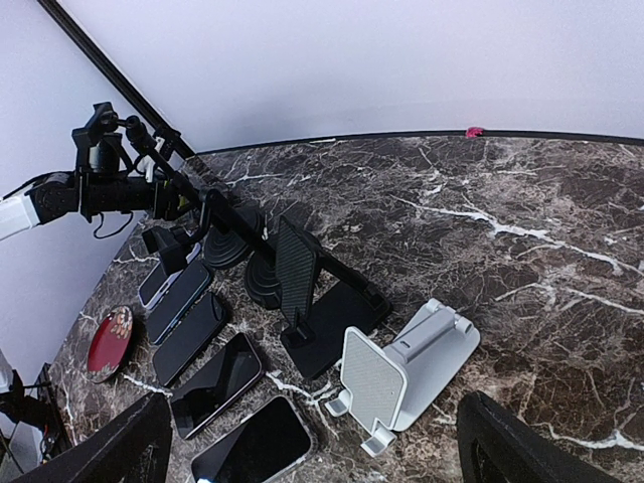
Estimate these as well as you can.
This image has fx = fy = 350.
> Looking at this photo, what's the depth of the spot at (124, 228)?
83 cm
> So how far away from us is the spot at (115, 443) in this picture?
6 cm
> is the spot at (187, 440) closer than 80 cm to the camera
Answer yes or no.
Yes
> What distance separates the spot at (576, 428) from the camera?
18 cm
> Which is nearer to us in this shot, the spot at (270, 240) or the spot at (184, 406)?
The spot at (184, 406)
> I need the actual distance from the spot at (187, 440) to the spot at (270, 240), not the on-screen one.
28 cm
